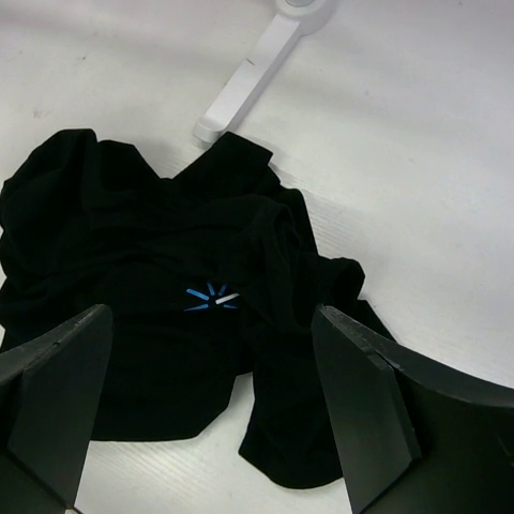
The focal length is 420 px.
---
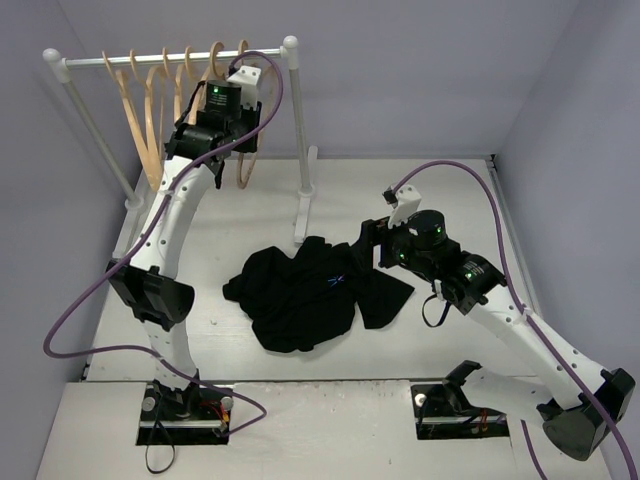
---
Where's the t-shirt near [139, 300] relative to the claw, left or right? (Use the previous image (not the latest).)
Left.

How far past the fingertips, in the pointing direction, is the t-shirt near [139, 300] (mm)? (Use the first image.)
Roughly 120 mm.

